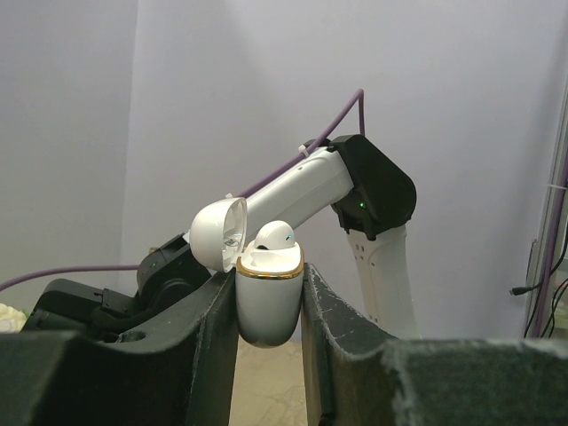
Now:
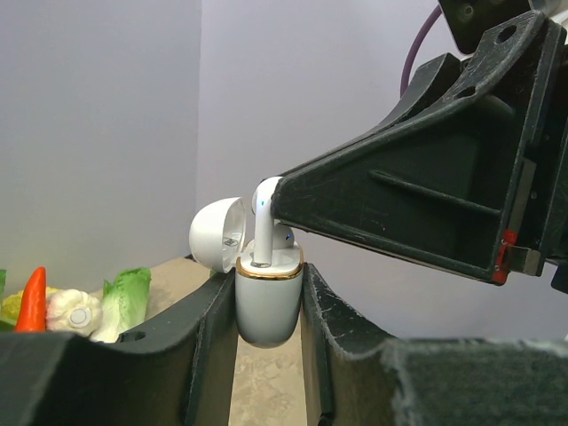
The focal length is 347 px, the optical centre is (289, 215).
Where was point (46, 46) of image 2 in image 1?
out of view
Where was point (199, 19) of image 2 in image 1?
[130, 78]
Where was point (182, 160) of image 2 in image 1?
[109, 198]
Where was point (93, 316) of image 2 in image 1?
[18, 326]
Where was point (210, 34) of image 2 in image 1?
[140, 90]
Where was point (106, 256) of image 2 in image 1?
[26, 288]
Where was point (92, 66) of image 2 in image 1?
[28, 108]
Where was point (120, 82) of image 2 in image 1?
[53, 124]
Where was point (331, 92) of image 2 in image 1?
[244, 139]
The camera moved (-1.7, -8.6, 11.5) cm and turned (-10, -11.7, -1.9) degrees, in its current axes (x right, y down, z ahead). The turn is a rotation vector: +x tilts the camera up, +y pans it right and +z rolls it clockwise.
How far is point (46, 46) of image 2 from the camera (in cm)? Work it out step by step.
In image 1: out of view, so can't triangulate
Estimated depth ≈ 54.6 cm
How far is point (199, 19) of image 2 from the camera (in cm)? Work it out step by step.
In image 1: (130, 78)
Lens distortion: small
Corrected for the turn = (130, 78) rotated by (10, 11.7, 1.9) degrees = (205, 11)
Disparity in y = 11 - 19 = -8 px, too small to triangulate
Estimated depth ≈ 80.6 cm
